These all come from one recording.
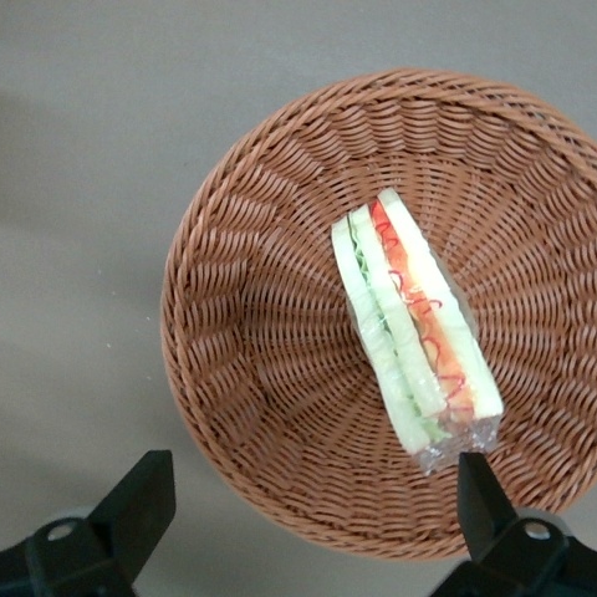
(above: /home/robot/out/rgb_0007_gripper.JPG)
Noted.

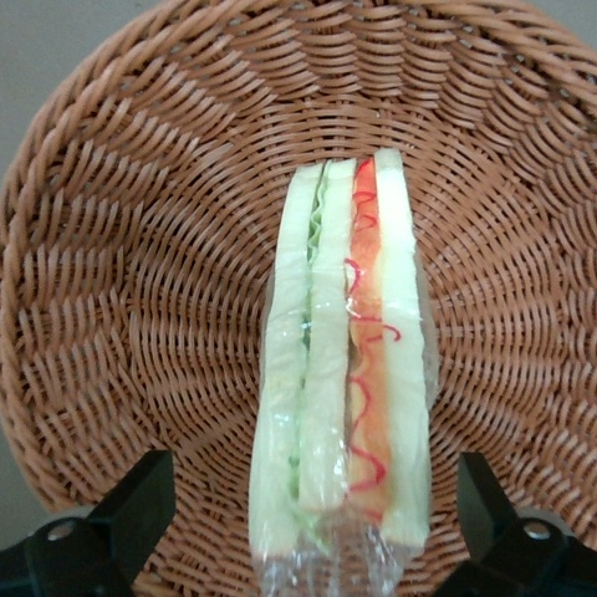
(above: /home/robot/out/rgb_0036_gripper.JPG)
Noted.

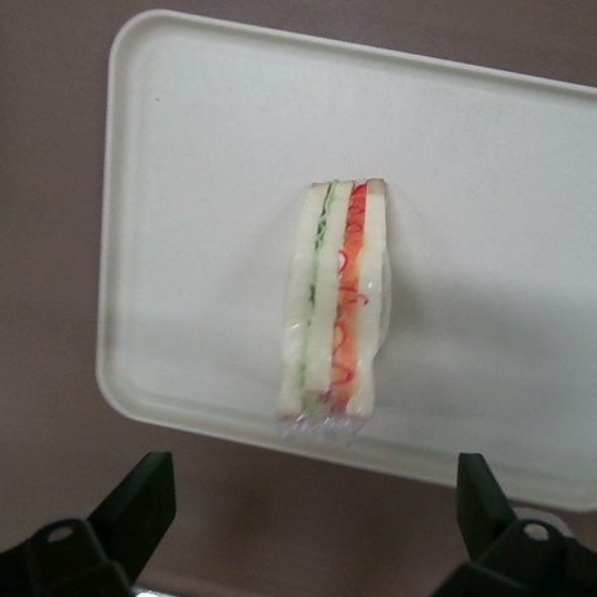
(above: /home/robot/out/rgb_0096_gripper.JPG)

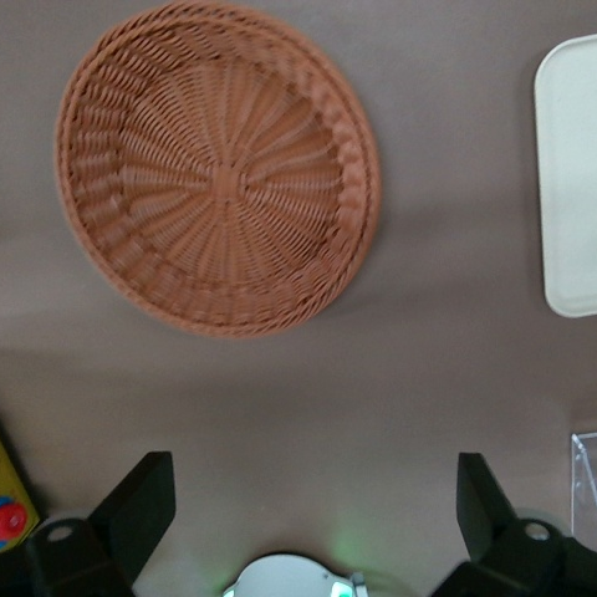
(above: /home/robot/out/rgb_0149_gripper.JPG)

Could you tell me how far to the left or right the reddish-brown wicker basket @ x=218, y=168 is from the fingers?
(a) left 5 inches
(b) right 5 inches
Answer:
(a)
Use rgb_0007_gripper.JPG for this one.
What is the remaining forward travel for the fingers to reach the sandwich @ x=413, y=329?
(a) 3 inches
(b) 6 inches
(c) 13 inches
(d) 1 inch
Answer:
(a)
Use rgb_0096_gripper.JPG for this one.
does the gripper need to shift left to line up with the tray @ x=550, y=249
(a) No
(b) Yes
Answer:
(a)
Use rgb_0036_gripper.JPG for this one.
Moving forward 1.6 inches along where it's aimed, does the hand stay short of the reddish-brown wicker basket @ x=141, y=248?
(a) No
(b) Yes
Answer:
(b)
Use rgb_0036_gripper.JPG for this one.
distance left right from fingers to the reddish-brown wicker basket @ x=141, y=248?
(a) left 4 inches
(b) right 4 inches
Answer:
(a)
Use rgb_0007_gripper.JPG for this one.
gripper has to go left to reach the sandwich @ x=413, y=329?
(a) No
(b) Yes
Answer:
(a)
